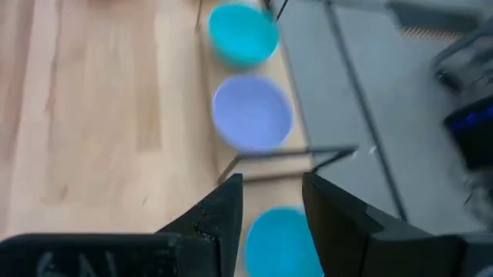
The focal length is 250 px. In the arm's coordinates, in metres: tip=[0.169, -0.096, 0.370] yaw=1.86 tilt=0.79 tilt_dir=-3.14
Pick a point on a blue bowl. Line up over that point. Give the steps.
Blue bowl: pixel (281, 238)
Where the gripper would land: (195, 228)
Offset right in the image ≈ 0.151 m
Offset up in the image ≈ -0.018 m
Image right, in the arm's axes = (cos(yaw), sin(yaw)) = (cos(1.86), sin(1.86)) = (-0.285, 0.958)
Image up, in the arm's axes = (-sin(yaw), cos(yaw)) = (-0.958, -0.285)
Move = offset right × image right + offset up × image up = 0.151 × (-0.285, 0.958) + (-0.018) × (-0.958, -0.285) = (-0.026, 0.150) m
Target = tip + move = (0.169, -0.096) + (-0.026, 0.150) = (0.143, 0.054) m
Distance to move = √((-0.026)² + 0.150²) = 0.152 m
Already lined up (within 0.02 m)? 0.152 ≥ 0.02, so no
